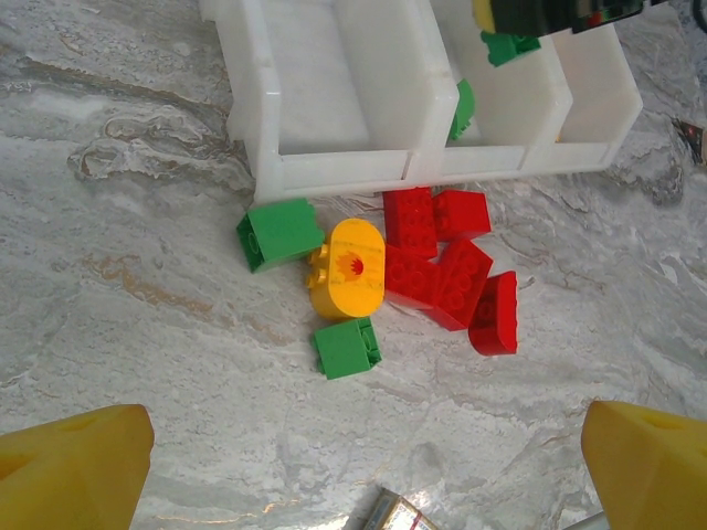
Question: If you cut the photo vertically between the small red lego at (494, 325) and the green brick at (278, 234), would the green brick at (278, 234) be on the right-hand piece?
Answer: no

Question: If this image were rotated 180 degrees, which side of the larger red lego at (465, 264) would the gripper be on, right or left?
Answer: right

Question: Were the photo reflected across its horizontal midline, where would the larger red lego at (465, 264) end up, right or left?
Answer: right

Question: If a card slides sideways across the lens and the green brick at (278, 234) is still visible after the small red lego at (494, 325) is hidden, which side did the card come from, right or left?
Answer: right

